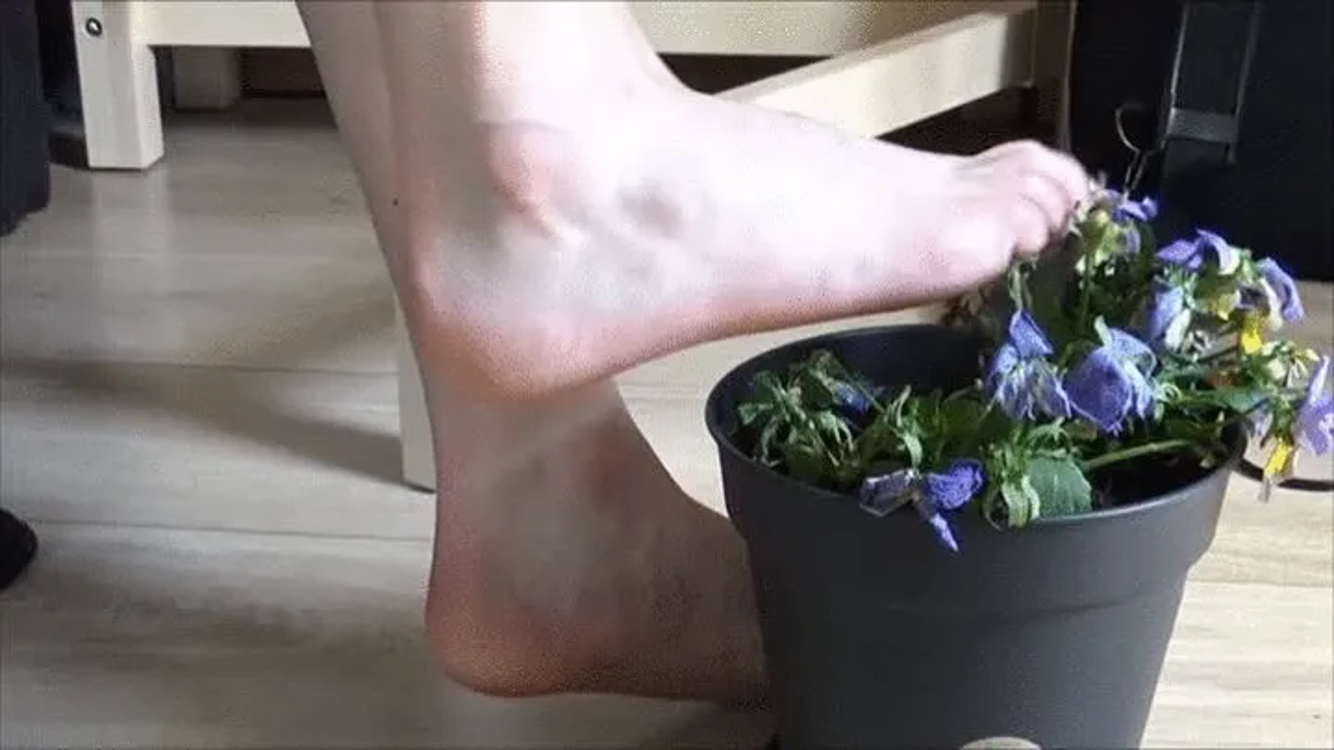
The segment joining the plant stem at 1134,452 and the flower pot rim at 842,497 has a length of 10.5 centimeters.
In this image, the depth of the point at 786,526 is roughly 98.1 centimeters.
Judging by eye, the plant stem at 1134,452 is 97.2 centimeters from the camera.
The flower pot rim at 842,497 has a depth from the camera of 95.4 centimeters.
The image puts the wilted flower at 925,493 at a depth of 93.3 centimeters.
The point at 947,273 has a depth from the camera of 102.1 centimeters.
